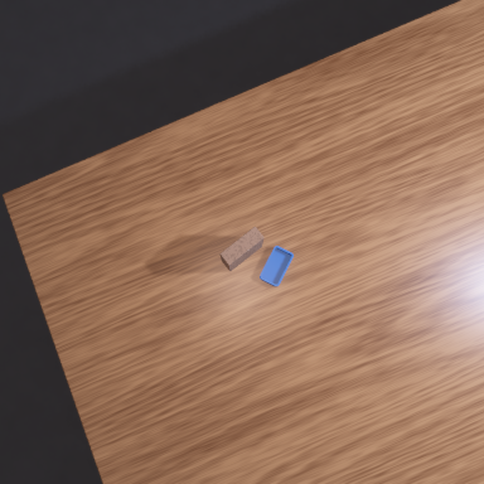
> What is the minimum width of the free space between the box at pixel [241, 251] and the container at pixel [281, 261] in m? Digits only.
0.021
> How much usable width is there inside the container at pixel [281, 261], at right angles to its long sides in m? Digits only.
0.032
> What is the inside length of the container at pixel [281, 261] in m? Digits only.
0.062
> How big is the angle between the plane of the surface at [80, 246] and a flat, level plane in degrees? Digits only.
0
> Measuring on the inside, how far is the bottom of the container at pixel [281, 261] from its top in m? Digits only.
0.011
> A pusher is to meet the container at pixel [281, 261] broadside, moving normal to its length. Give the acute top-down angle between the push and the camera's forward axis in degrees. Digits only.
63
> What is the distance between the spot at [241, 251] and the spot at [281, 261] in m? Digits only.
0.127
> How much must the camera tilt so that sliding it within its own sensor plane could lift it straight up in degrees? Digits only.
81
